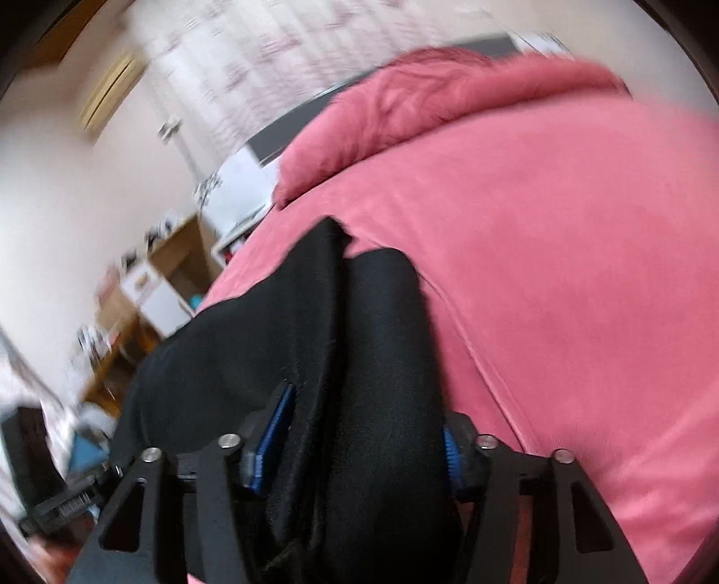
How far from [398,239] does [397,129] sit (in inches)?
26.83

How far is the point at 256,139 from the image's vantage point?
4.412 feet

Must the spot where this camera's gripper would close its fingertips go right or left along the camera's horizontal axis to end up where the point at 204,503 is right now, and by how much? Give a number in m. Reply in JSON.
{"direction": "left", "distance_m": 0.037}

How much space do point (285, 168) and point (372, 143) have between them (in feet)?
1.032

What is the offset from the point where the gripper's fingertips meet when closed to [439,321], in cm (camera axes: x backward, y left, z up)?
(-4.8, -5.2, 3.1)

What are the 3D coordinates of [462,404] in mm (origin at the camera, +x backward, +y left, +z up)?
(-128, -53, -47)

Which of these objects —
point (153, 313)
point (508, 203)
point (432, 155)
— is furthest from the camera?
point (153, 313)

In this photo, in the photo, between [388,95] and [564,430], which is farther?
[388,95]

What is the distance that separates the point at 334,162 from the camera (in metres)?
0.814

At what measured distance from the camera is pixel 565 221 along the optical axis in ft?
0.579

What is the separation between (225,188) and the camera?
60.00 inches

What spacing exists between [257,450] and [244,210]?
6.119ft

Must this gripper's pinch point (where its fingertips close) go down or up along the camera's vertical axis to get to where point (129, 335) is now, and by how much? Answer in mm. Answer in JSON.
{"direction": "down", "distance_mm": 76}

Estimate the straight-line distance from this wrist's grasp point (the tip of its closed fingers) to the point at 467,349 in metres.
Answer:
0.067

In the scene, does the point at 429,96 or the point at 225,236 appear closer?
the point at 429,96

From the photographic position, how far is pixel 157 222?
1.711 metres

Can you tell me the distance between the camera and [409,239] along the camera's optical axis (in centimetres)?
27.6

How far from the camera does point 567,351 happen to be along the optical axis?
11.5 cm

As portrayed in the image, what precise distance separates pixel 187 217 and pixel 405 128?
1746 millimetres

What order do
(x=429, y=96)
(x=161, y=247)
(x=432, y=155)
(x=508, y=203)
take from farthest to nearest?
(x=161, y=247) > (x=429, y=96) > (x=432, y=155) > (x=508, y=203)

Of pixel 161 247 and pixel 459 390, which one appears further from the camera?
pixel 161 247

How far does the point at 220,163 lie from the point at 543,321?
78.10 inches

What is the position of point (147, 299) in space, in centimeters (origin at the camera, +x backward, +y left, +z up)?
(-116.5, 112.5, 6.7)

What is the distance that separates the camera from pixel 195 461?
0.062m

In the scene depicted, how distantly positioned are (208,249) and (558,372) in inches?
88.68

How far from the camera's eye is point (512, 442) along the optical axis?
10.1cm

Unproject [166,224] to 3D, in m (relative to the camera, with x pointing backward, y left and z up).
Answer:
(-1.689, 1.480, 0.679)
